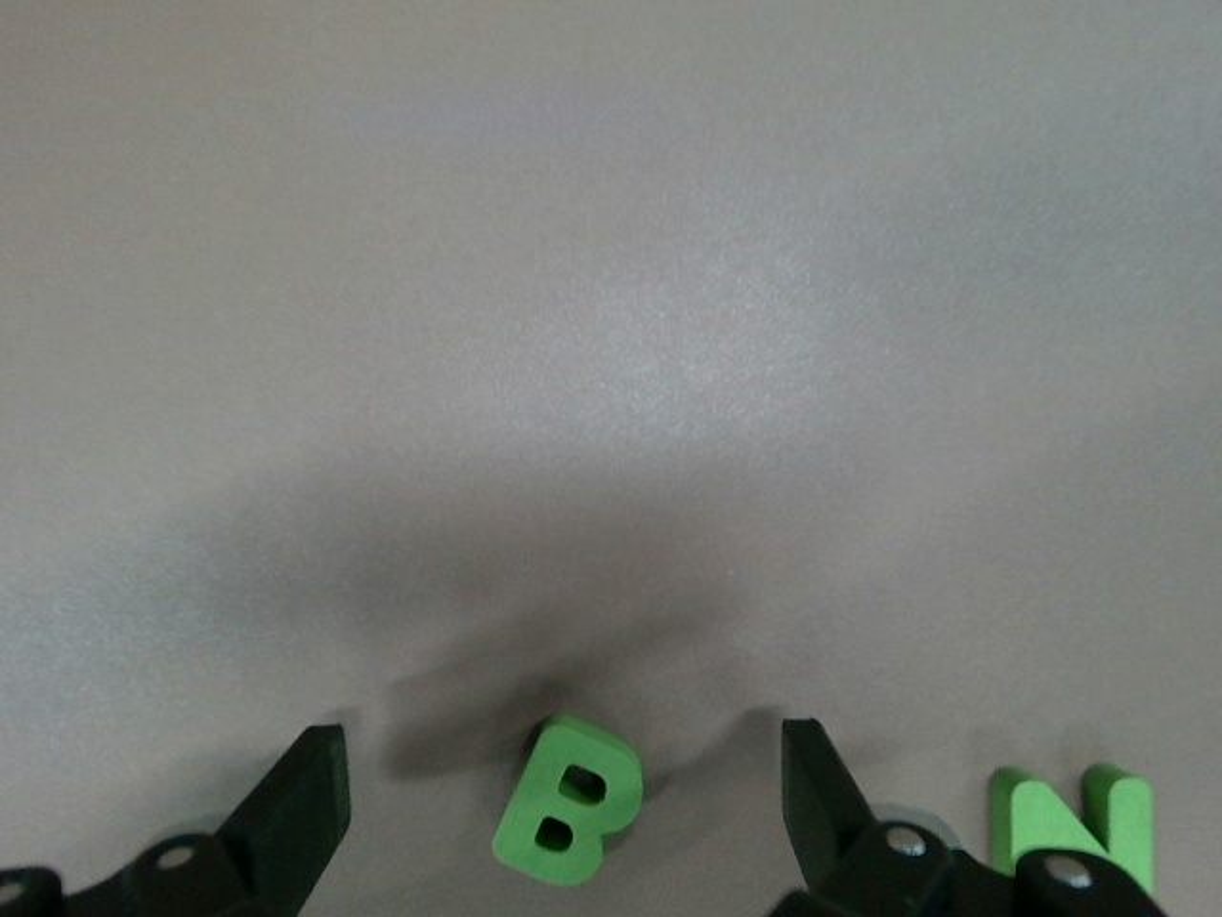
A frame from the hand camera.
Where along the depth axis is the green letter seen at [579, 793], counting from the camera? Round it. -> Around 6 inches.
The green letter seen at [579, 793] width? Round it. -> Around 1 inch.
